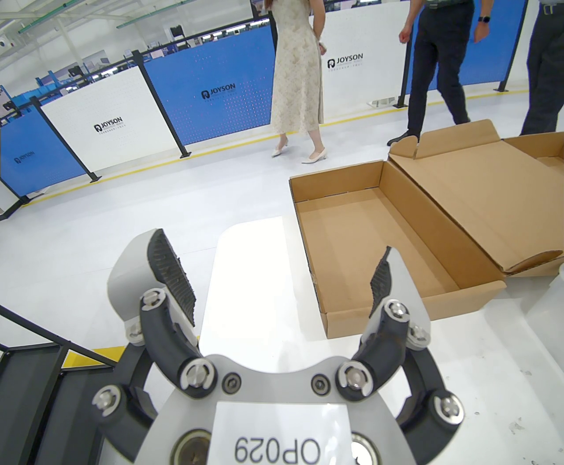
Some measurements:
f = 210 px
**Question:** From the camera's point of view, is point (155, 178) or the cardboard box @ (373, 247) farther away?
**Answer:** point (155, 178)

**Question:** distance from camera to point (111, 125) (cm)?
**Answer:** 237

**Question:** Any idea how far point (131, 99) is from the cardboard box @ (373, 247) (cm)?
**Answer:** 299

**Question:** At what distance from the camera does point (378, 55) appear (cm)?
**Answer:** 222

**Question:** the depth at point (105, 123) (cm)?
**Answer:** 235

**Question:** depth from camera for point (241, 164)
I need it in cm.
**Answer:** 223

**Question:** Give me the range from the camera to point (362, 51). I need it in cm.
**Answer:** 219

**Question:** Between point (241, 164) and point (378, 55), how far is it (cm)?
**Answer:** 196

